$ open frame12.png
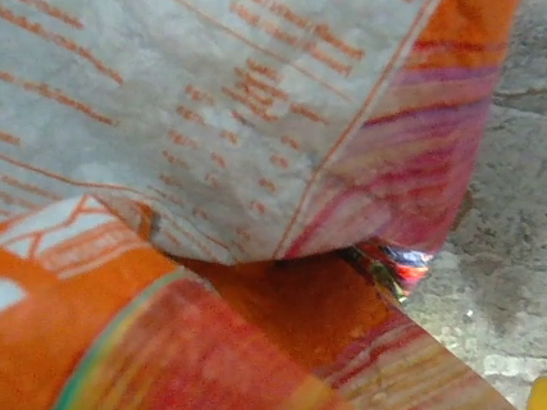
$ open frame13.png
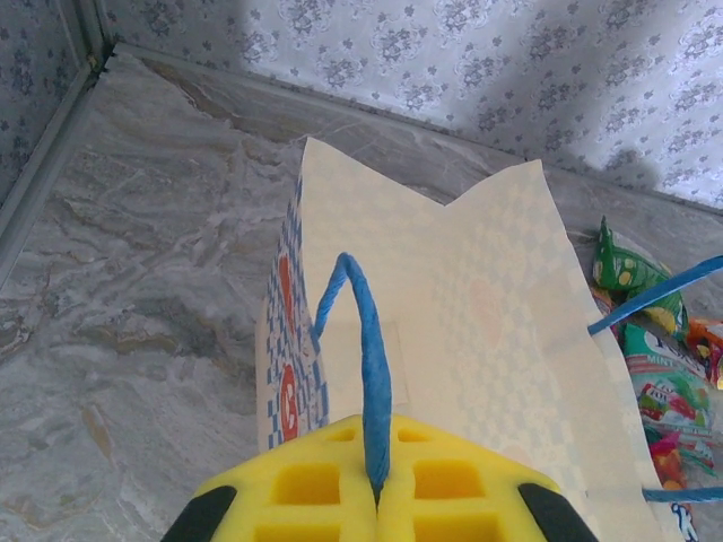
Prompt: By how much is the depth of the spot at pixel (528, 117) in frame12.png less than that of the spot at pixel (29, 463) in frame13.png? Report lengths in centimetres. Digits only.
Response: 26.1

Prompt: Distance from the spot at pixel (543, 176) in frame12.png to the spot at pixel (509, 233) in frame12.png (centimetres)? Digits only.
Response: 1.2

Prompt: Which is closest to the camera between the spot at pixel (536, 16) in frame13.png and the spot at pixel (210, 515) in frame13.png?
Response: spot at pixel (210, 515) in frame13.png

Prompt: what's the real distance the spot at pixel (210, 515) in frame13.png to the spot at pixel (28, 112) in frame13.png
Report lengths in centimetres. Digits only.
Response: 59.5

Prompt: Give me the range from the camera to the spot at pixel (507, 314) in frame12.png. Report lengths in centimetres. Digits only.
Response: 9.4

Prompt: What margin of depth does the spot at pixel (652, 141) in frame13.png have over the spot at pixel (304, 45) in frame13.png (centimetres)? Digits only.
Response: 10.0

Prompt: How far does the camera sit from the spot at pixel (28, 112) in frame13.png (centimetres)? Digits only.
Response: 48.6

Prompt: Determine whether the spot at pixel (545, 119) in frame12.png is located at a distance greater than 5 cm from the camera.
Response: yep

